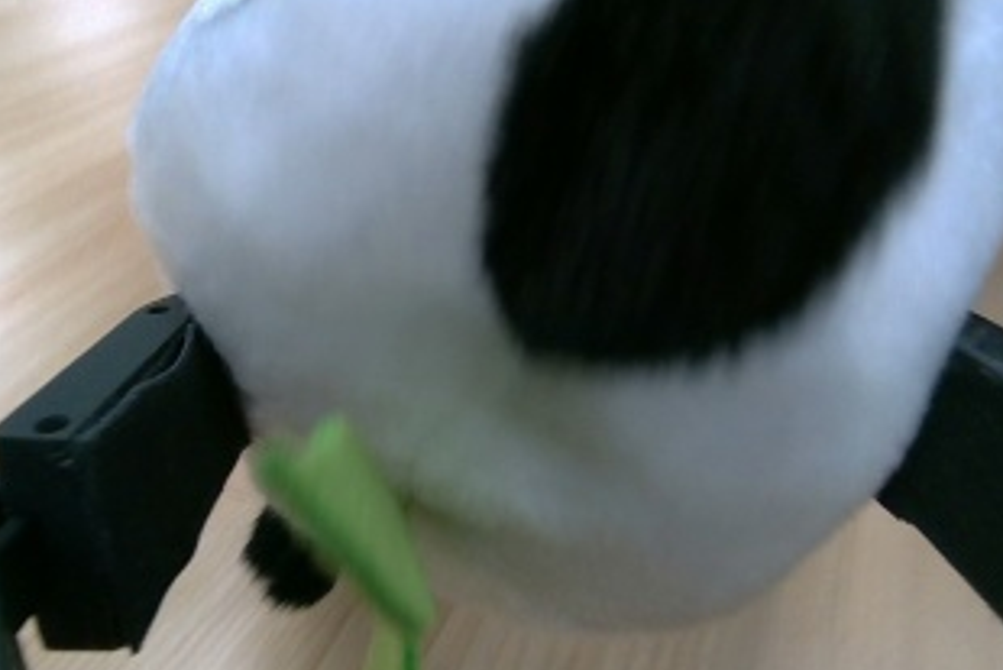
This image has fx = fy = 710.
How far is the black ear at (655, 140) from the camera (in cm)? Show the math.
True span ≈ 4.3 cm
Edge pixels: (499, 140), (926, 140)
Apparent span = 926 − 499 = 427 px
Depth = focal length × true span ÷ apparent span = 710 × 4.3 ÷ 427 = 7.1 cm
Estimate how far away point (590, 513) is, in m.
0.084
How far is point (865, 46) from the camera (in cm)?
6.6
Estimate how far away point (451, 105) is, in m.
0.069
